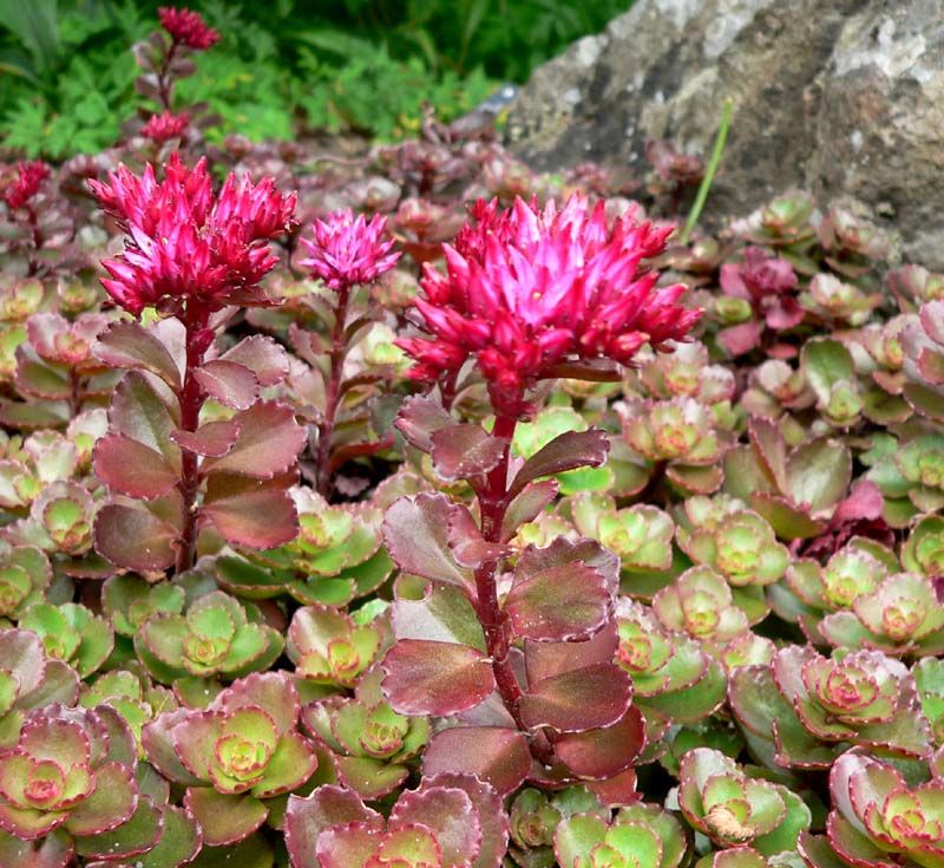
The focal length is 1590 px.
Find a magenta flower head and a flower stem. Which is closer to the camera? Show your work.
Magenta flower head: pixel (543, 295), depth ≈ 26.0 cm
Flower stem: pixel (191, 423), depth ≈ 32.0 cm
Compare the depths: 26.0 < 32.0
Closer to the camera: magenta flower head
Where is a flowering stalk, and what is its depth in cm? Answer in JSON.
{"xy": [194, 295], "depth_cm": 29.9}
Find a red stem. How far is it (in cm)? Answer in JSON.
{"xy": [490, 569], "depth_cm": 28.1}
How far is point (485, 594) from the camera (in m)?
0.285
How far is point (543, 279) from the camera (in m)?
0.260
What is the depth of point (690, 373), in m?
0.425
